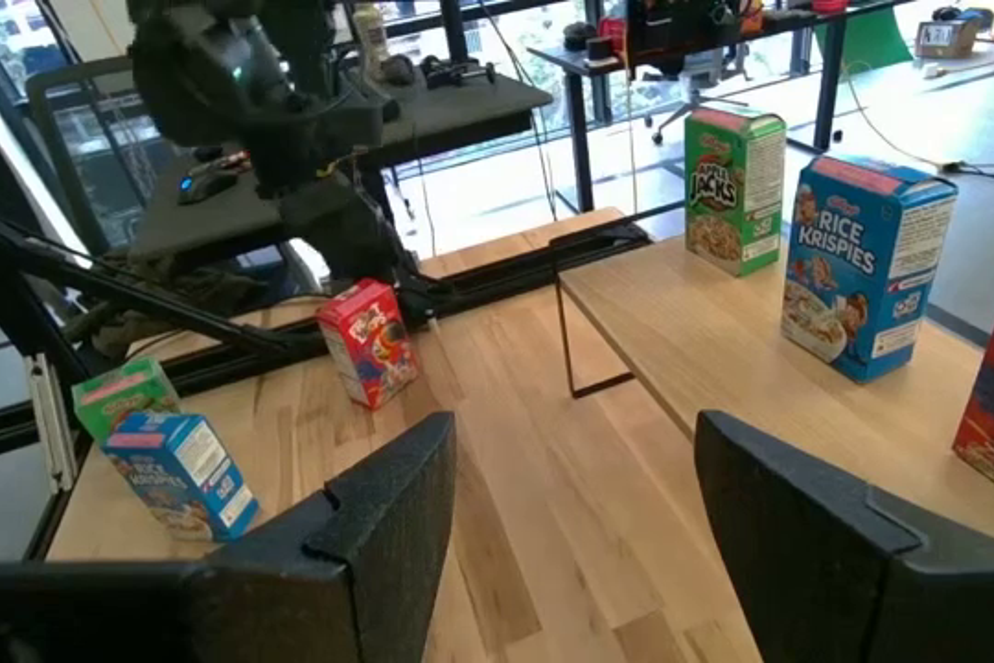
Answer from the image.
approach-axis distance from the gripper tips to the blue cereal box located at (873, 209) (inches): 9.0
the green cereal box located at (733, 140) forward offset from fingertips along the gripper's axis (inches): 14.4
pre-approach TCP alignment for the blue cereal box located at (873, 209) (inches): 6.9 right / 0.2 up
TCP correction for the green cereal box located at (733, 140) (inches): 5.5 right / 1.3 up
